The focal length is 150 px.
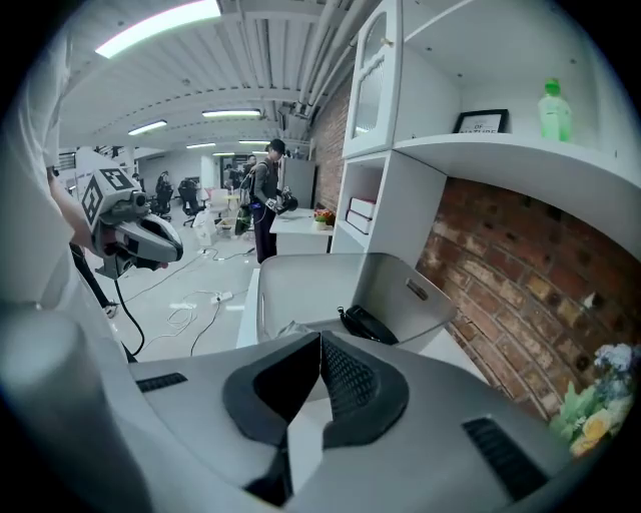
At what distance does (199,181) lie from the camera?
3.49 meters

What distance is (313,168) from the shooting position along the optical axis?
2.31m

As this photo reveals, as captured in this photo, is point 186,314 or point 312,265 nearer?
point 312,265

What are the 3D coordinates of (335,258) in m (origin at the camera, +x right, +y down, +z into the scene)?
(0.035, 0.000, 0.381)

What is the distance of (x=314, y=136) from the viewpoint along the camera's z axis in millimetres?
2567

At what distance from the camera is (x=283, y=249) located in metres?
1.33

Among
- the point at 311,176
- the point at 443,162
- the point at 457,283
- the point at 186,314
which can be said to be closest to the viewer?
the point at 443,162

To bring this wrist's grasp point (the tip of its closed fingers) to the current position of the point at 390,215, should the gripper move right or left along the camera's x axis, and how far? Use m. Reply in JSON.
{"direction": "right", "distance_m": 0.186}

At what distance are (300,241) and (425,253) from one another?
39.19 inches

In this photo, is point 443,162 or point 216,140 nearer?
point 443,162

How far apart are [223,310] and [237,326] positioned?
0.26 metres

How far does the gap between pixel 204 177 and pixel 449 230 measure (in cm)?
540.9

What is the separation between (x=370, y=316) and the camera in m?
0.43

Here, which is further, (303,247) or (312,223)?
(312,223)

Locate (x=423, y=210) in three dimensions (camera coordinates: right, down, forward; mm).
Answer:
(297, -138, 382)

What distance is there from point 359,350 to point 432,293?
0.32 meters

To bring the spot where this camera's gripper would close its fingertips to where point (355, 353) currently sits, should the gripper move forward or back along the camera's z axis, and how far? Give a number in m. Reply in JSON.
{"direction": "back", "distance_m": 0.028}

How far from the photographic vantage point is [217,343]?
97.1 cm

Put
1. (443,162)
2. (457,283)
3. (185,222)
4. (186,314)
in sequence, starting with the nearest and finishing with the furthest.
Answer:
(443,162) → (457,283) → (186,314) → (185,222)

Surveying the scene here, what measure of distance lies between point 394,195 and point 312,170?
2390mm

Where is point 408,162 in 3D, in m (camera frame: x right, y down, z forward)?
(0.213, -0.234, 0.305)

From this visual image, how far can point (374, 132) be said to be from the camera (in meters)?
0.31

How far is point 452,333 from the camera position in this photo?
0.39 metres

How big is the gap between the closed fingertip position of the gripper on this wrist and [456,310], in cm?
30.0

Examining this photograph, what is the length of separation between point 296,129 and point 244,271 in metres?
3.84

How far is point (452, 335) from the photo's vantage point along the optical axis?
0.39 m

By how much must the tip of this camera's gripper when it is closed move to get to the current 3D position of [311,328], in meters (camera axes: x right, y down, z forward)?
(-0.021, 0.162, 0.333)
